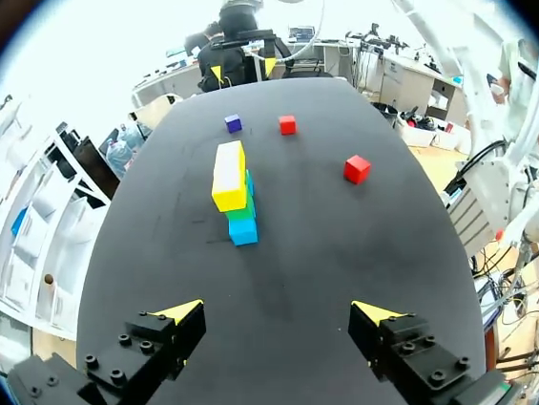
Operator: Estimate the blue cube near (242, 230)'s real width, not how big it looks in the image.
Robot: 1.3 in
